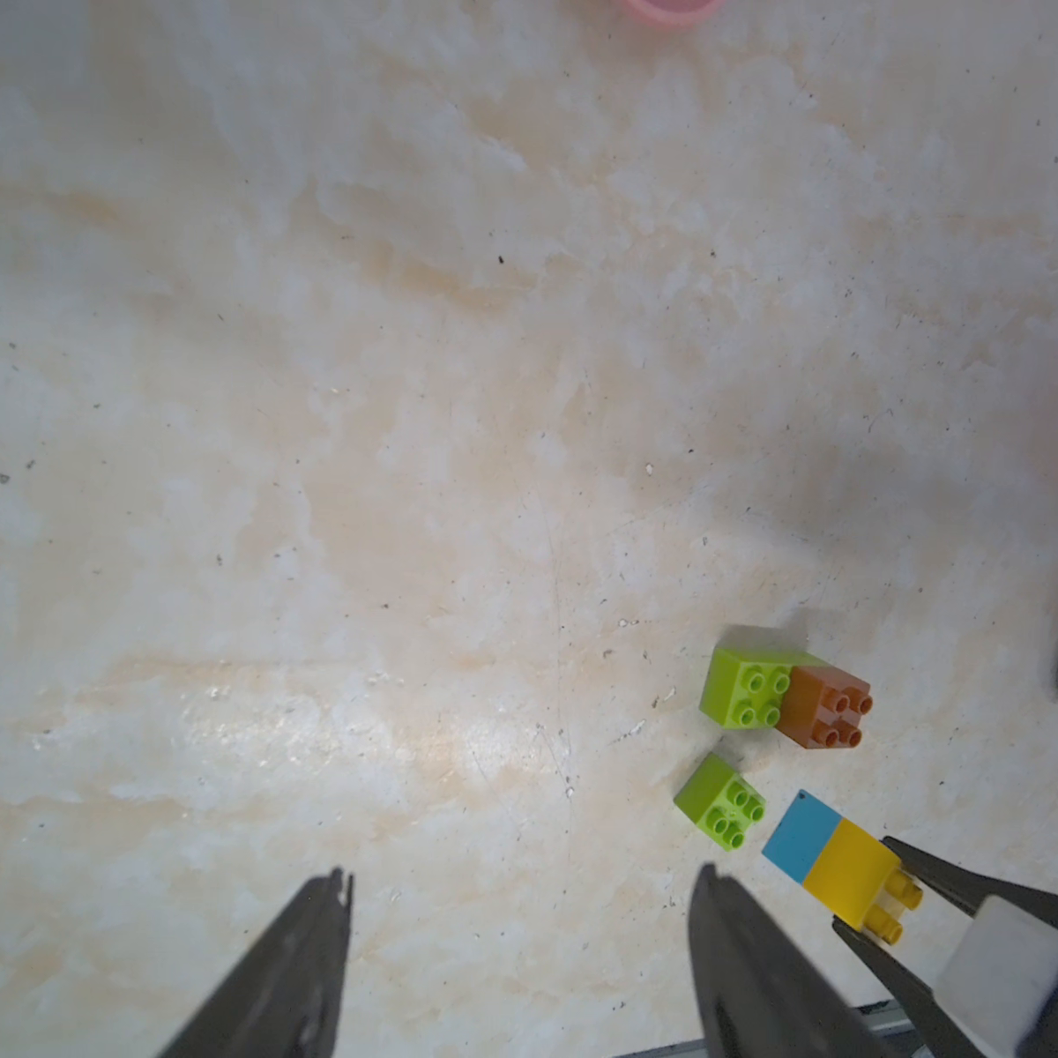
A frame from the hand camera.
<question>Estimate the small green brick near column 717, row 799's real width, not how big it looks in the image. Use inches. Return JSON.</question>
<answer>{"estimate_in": 1.5}</answer>
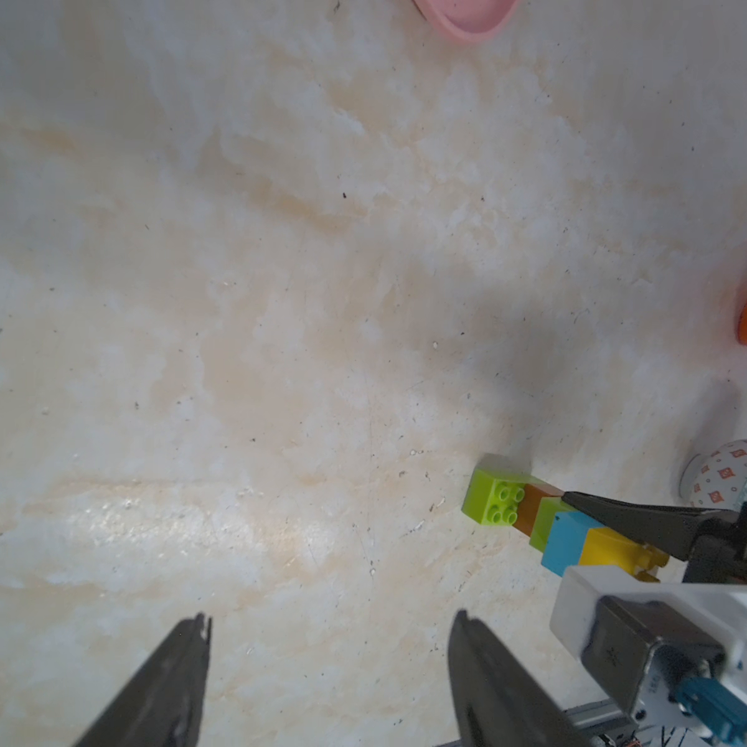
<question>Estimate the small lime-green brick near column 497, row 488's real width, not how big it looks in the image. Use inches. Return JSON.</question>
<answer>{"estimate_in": 1.4}</answer>
